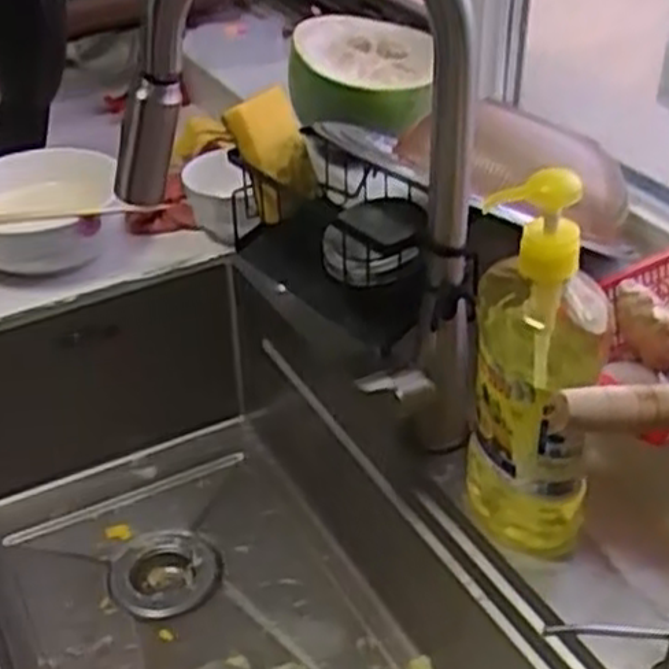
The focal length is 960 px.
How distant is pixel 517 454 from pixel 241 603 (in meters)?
0.409

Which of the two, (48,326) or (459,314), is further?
(48,326)

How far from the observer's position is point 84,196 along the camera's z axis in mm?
1144

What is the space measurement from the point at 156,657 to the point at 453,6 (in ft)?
2.049

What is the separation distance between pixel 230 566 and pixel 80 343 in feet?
0.933

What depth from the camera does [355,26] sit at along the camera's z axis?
108.8cm

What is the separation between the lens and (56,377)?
1.025m

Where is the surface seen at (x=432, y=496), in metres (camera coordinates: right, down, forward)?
(0.081, 0.135, 0.798)

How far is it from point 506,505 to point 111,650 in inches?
16.75

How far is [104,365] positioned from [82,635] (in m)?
0.296

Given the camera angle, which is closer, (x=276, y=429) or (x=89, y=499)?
(x=89, y=499)

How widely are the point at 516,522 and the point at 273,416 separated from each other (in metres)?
0.522

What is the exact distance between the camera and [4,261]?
3.406 ft

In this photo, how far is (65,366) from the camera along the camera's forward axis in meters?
1.022

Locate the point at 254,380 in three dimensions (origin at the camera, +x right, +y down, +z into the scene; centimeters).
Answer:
(-9.7, 5.6, 115.3)

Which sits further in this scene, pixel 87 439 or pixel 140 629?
pixel 87 439

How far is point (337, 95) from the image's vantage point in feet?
3.341

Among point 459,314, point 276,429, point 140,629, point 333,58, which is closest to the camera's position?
point 459,314

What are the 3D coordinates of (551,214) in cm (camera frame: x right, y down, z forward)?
(12.8, -7.0, 59.1)

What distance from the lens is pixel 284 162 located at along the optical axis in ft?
2.853

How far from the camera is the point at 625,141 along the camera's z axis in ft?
3.886

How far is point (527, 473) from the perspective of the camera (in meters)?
0.656

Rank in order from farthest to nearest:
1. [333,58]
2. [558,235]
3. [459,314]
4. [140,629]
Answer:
[333,58]
[140,629]
[459,314]
[558,235]
